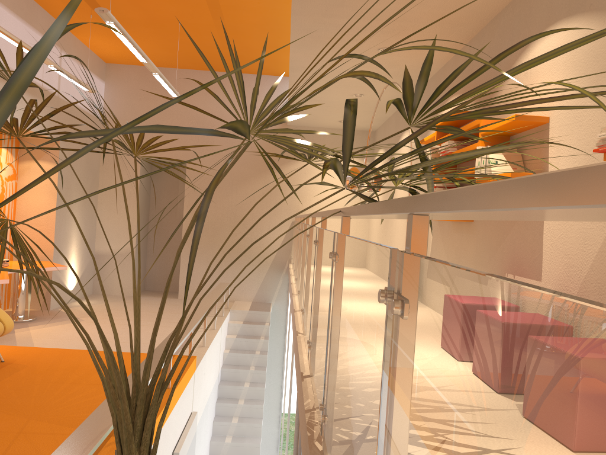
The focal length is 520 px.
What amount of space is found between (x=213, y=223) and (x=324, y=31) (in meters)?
5.62

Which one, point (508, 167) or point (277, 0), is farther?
point (277, 0)

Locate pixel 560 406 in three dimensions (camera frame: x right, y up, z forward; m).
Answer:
(0.16, -0.11, 0.33)

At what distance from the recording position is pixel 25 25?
6.75m

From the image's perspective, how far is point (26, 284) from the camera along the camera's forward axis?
8025 mm

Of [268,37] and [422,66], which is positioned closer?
[422,66]

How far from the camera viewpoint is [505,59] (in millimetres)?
4024

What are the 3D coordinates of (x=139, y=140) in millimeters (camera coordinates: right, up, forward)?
(-826, 439, 2658)

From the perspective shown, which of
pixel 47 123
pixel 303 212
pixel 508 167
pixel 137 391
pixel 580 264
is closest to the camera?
pixel 137 391

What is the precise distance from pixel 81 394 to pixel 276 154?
9.15 ft

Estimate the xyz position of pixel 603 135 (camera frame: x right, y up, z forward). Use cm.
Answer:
(129, 39, 225)

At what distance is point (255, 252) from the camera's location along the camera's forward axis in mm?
9909

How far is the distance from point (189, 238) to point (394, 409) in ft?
30.7

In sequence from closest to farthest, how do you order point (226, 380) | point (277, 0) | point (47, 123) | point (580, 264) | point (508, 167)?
point (580, 264) < point (508, 167) < point (277, 0) < point (47, 123) < point (226, 380)

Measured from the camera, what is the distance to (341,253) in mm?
1610

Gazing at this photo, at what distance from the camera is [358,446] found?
3.52 feet

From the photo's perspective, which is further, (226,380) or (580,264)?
(226,380)

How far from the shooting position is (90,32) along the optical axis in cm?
807

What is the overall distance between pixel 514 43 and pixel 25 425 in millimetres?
4360

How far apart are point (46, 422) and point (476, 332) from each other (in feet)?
12.6

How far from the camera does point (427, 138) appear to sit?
17.4ft

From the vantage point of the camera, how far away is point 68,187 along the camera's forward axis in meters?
8.42

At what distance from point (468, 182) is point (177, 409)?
364 centimetres
